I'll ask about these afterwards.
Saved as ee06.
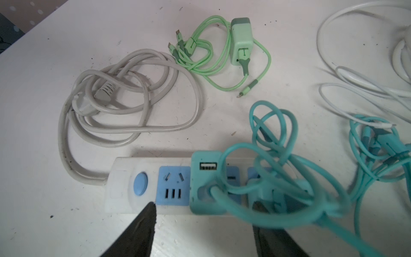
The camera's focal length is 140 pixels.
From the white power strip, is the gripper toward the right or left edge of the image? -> right
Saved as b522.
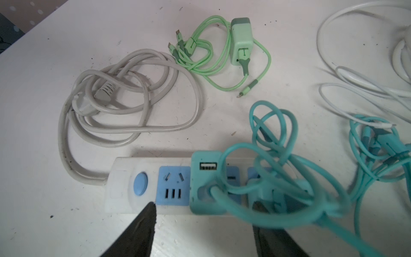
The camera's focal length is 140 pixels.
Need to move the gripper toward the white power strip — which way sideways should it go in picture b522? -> left
